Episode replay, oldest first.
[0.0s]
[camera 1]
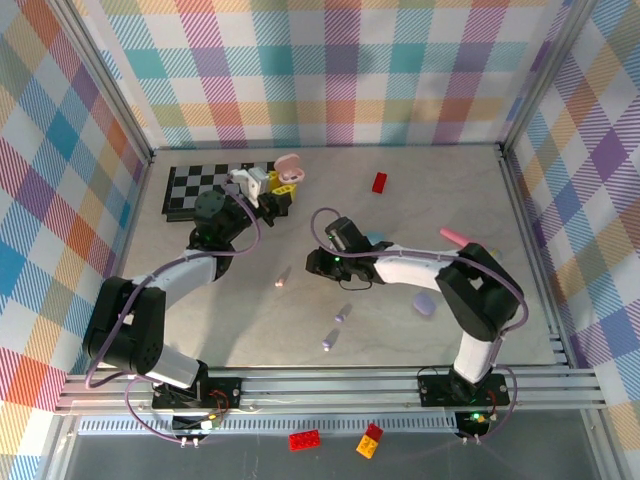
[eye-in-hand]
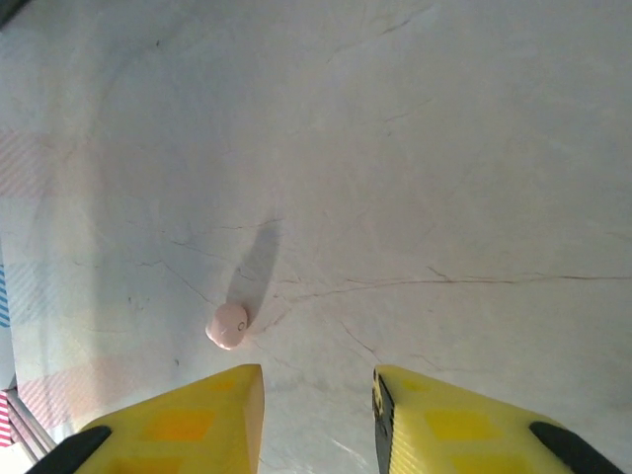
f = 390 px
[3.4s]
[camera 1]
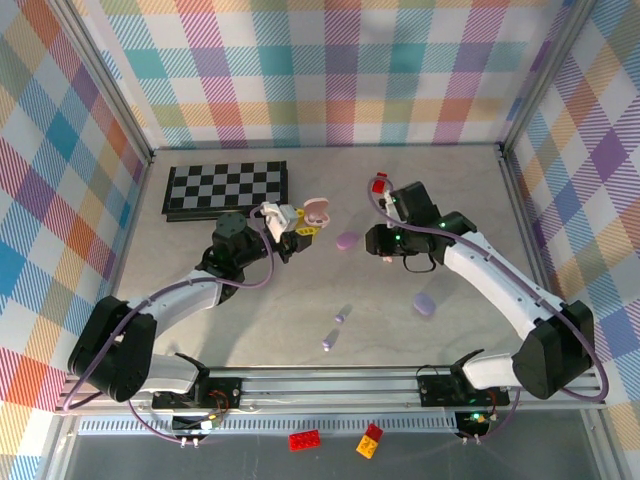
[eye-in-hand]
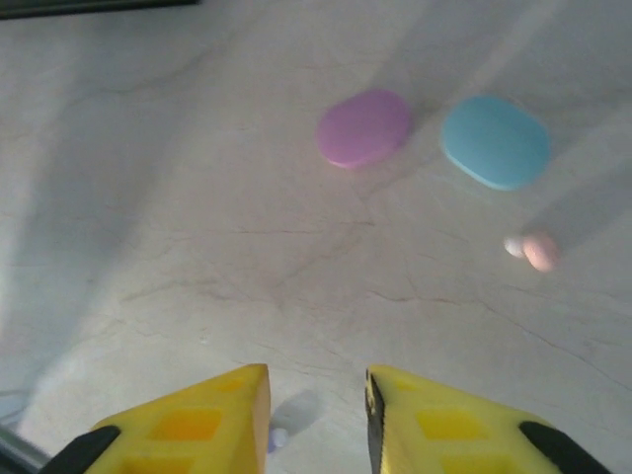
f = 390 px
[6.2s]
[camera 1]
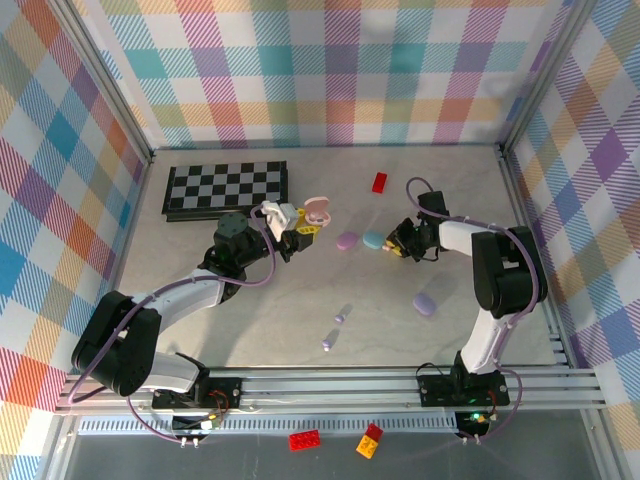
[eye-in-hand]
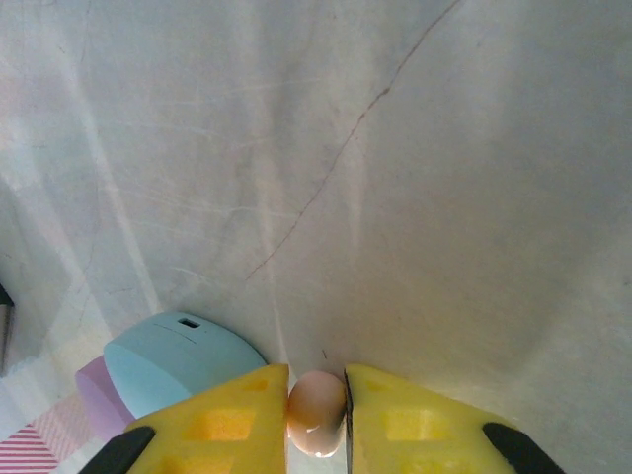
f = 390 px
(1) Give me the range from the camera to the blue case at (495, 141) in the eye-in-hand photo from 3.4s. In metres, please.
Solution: 0.211
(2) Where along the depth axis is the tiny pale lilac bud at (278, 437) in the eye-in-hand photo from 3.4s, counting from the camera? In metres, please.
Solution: 0.275
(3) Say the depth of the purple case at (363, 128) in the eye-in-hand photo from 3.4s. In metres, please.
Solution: 0.239
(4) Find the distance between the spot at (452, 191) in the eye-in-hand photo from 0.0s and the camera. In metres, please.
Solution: 0.115
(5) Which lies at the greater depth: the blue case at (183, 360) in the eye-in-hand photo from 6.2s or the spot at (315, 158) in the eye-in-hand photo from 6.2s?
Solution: blue case at (183, 360) in the eye-in-hand photo from 6.2s
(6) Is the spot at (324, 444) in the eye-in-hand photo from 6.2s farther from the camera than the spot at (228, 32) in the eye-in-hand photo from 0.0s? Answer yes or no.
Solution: No
